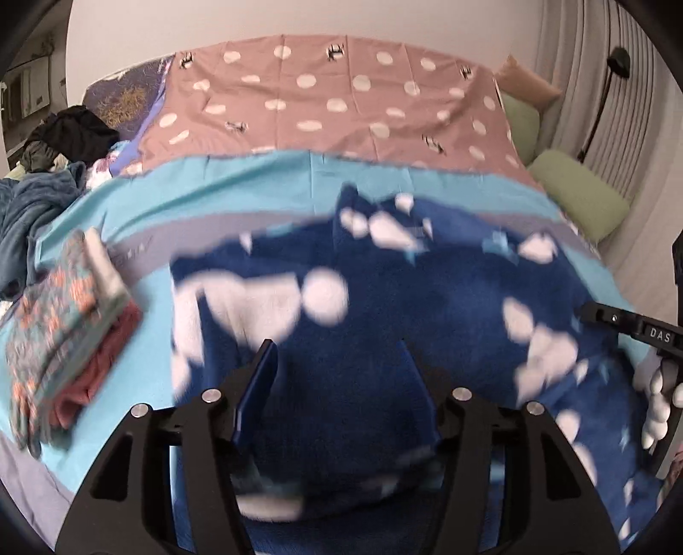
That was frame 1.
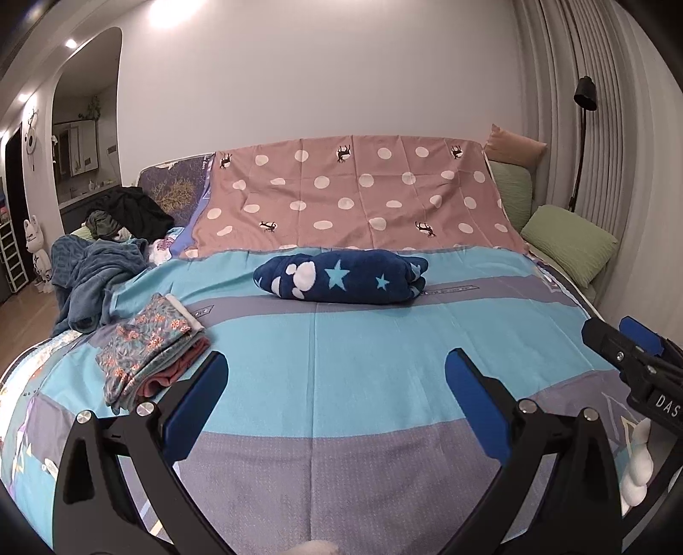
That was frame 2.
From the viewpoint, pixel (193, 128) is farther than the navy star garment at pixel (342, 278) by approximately 655 millimeters.
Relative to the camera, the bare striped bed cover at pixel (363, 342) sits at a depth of 393 millimeters.
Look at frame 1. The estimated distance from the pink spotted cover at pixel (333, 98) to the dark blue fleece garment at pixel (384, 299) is 840 millimeters.
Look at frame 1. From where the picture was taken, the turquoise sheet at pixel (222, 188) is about 459 millimeters away.
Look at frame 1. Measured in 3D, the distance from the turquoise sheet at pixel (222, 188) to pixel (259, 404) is 480 millimeters.
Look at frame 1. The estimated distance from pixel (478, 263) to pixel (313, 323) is 124 millimeters.
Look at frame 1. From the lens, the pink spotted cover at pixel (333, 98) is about 733 millimeters away.
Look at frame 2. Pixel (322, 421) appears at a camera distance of 269 millimeters.
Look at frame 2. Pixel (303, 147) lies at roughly 1171 millimeters from the camera.
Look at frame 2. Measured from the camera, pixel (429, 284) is 699 millimeters away.
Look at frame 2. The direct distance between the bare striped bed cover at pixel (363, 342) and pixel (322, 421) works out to 152 millimeters.
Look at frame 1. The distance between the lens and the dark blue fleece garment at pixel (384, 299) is 158 millimeters.
